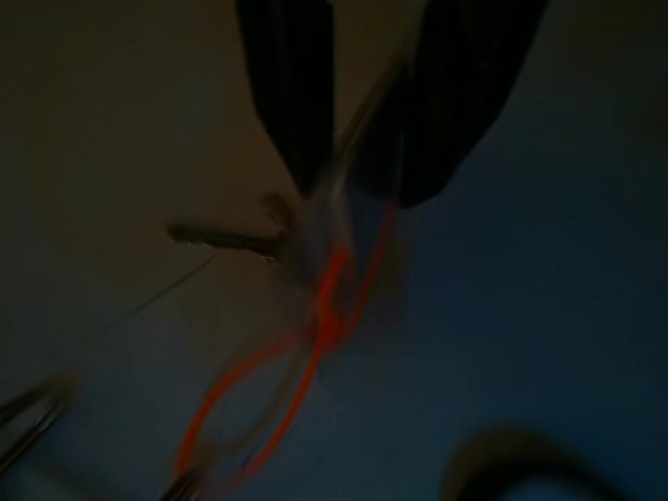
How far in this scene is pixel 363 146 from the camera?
8.8 cm
